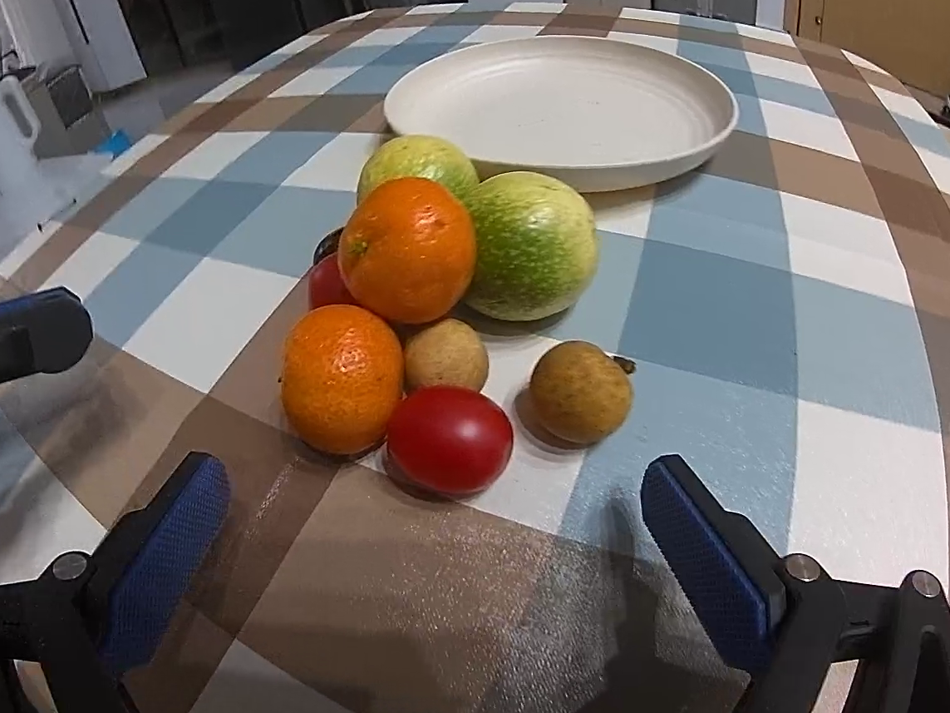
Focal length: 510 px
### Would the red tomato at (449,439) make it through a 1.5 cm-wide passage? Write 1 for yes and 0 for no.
0

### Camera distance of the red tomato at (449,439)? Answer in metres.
I'd say 0.121 m.

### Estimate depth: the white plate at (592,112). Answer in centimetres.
Around 27.6 cm.

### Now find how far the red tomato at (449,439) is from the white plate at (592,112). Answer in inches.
About 9.2 in.

